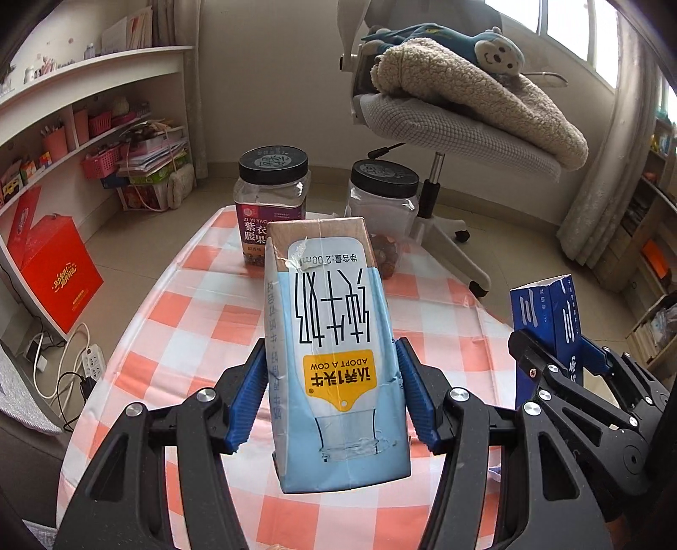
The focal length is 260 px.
To grasp the light-blue milk carton @ (334, 380), what opening width is needed in inches? Roughly is fine.
=> 2 inches
